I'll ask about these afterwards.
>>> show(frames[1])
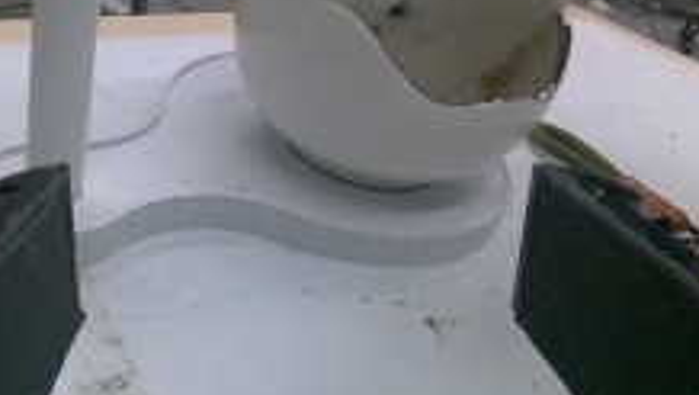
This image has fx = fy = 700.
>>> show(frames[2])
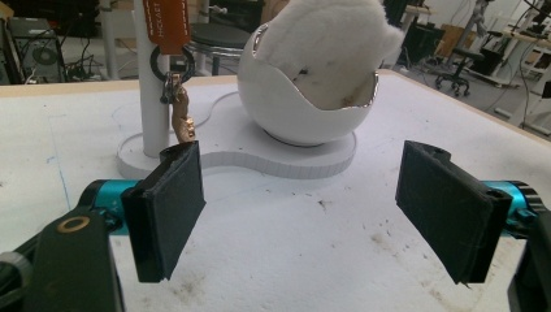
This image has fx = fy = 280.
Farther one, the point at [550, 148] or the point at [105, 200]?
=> The point at [550, 148].
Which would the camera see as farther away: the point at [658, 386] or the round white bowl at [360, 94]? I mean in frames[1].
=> The round white bowl at [360, 94].
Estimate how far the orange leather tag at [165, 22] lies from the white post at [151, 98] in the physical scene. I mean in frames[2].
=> 0.057 m.
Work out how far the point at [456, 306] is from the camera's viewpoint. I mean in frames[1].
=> 0.276 m.
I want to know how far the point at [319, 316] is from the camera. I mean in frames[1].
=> 0.247 m.
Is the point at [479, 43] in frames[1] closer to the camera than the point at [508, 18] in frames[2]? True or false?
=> True.
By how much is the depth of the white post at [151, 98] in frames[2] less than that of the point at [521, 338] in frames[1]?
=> 0.069 m.
